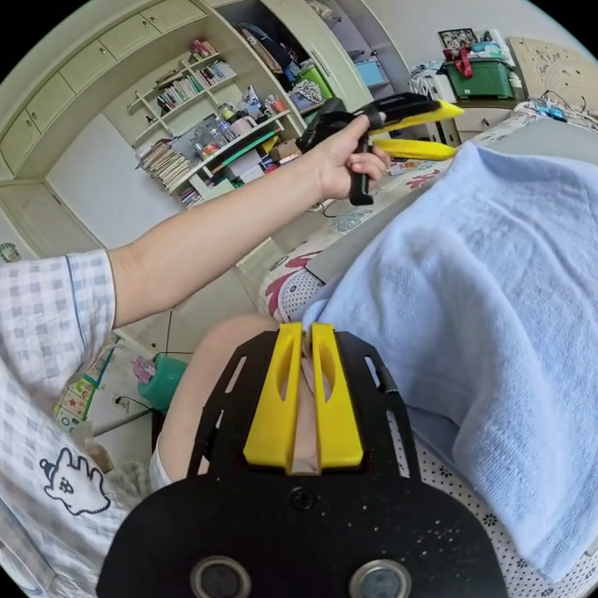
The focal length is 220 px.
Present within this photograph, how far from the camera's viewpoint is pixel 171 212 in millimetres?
2027

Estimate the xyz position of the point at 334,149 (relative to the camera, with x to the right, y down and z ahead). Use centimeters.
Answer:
(4.3, -19.0, 24.3)

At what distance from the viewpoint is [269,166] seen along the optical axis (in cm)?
212.9

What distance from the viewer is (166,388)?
42.49 inches

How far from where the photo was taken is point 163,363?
1.142 metres

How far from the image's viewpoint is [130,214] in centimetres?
185.5

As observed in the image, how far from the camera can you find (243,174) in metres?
2.018

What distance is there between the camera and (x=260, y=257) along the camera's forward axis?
2.007m

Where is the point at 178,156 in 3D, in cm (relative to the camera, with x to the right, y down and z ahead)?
(-103.4, -125.2, 153.4)

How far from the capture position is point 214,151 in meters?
1.714

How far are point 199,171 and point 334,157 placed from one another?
1.984 m

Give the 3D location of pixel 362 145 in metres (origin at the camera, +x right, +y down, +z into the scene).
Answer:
(0.084, -0.210, 0.254)

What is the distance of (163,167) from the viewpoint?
151.6 cm
